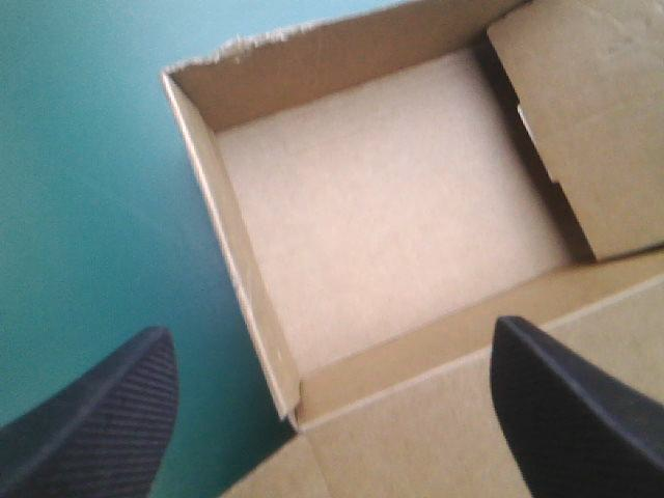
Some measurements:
Is the gripper's aim off the box at 390,213 by no more than 3.8cm? Reply YES or NO.
Answer: NO
Is the box at 390,213 still farther away than 10cm along the line the tool tip is pointing? Reply YES or NO.
Answer: YES
